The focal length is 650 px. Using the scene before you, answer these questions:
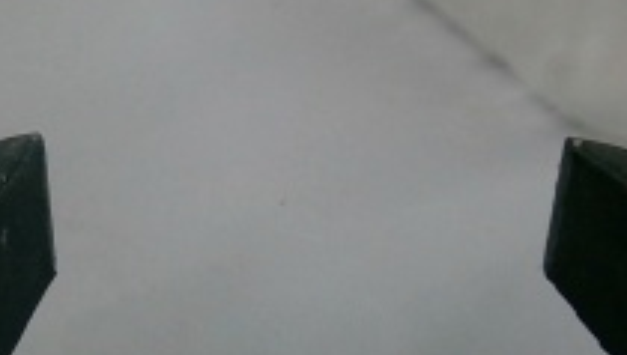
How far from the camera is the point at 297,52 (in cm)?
24.4

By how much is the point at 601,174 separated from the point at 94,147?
0.167m

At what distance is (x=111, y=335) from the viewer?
0.169 metres

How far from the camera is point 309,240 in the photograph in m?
0.188

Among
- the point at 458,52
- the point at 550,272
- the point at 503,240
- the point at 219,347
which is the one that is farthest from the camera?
the point at 458,52

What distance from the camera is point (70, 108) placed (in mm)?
227

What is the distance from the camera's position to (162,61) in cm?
24.3

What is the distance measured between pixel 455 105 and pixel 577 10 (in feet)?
0.162

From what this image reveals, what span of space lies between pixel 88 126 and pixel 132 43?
0.048 m

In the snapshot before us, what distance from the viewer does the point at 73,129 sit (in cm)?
22.0

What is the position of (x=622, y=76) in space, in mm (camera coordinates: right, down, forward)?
(85, -29, 189)

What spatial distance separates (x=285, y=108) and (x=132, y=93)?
0.057m

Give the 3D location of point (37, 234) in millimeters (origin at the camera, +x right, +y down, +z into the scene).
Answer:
(-38, 8, 86)

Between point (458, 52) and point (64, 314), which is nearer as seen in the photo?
point (64, 314)

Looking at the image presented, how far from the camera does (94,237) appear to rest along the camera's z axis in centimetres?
18.9

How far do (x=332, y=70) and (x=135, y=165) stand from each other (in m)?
0.079

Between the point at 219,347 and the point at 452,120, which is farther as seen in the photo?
the point at 452,120

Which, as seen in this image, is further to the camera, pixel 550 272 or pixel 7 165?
pixel 550 272

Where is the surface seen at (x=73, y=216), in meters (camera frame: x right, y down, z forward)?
(-0.075, 0.012, 0.195)

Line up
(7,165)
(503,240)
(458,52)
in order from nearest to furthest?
(7,165) < (503,240) < (458,52)

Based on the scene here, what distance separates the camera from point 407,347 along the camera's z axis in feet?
0.548

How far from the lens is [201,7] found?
0.873 feet

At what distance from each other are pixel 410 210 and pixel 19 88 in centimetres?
15.2
